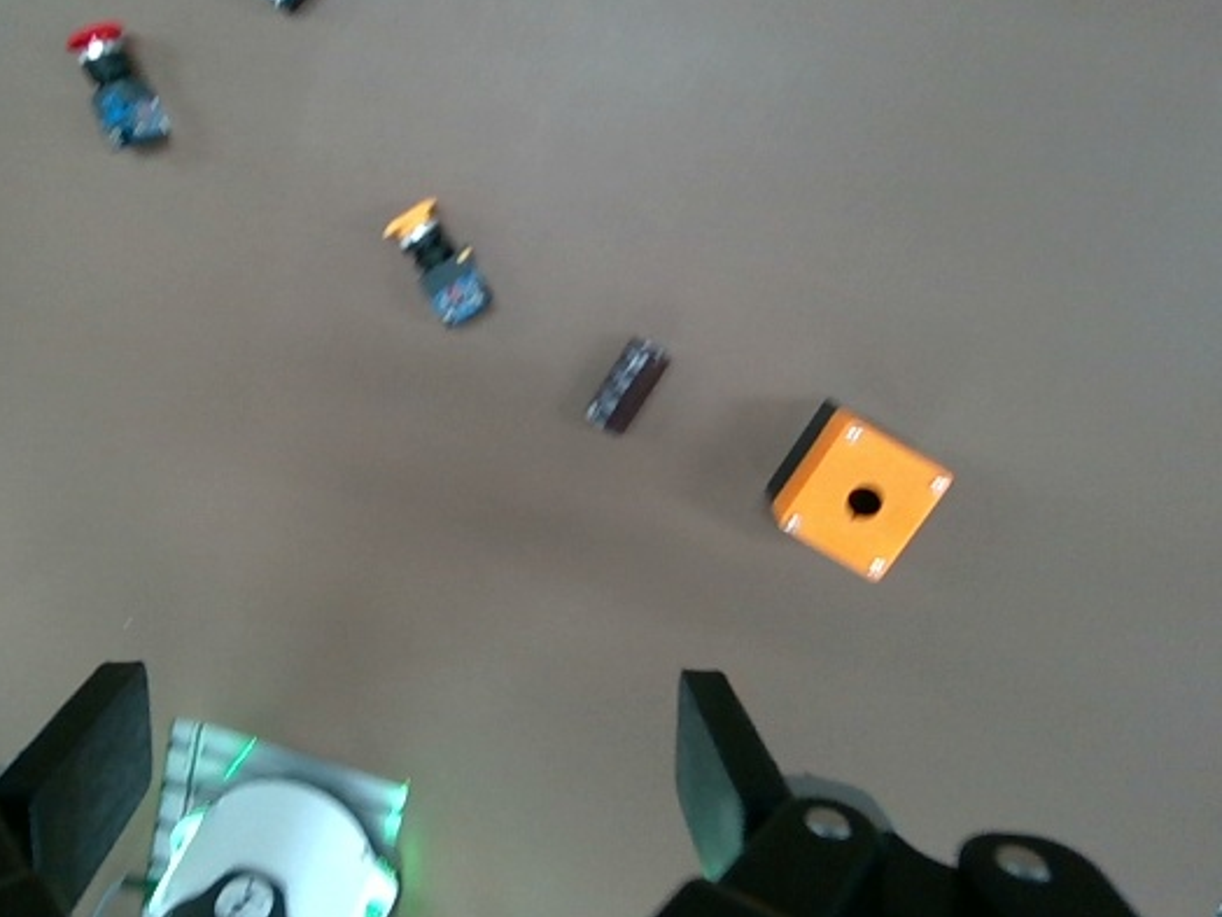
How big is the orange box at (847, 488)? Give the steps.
Actual span ≈ 8.7 cm
Opposite edges: (789, 453), (915, 529)
Span in pixels = sqrt((915 - 789)^2 + (529 - 453)^2) = 147 px
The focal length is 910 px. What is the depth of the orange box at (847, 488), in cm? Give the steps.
Depth = focal length * actual span / span in pixels = 910 * 8.7 / 147 = 53.9 cm
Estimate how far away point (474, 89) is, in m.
0.594
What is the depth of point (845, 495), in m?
0.548
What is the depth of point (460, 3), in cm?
58.4
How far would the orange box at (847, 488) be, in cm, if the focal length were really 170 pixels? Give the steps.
Depth = focal length * actual span / span in pixels = 170 * 8.7 / 147 = 10.1 cm
